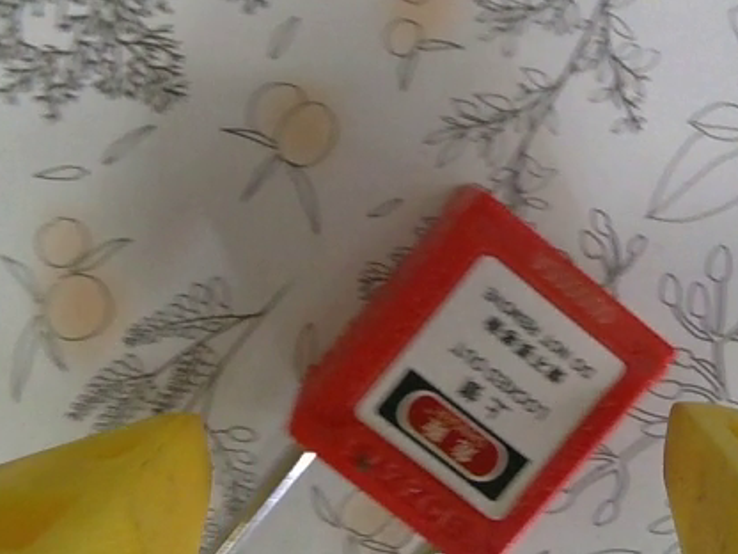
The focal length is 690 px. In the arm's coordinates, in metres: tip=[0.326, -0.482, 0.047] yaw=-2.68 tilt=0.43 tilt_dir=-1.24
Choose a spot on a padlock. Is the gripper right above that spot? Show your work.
Padlock: pixel (486, 370)
Spot straight below the gripper: (429, 427)
Offset right in the image ≈ 0.008 m
Offset up in the image ≈ 0.008 m
Image right, in the arm's axes = (cos(yaw), sin(yaw)) = (cos(-2.68), sin(-2.68)) = (-0.895, -0.445)
Image up, in the arm's axes = (-sin(yaw), cos(yaw)) = (0.445, -0.895)
Move = offset right × image right + offset up × image up = 0.008 × (-0.895, -0.445) + 0.008 × (0.445, -0.895) = (-0.004, -0.011) m
Goal = tip + move = (0.326, -0.482) + (-0.004, -0.011) = (0.322, -0.493) m
Distance to move = √((-0.004)² + (-0.011)²) = 0.012 m
Lined up (within 0.02 m)? 0.012 < 0.02, so yes
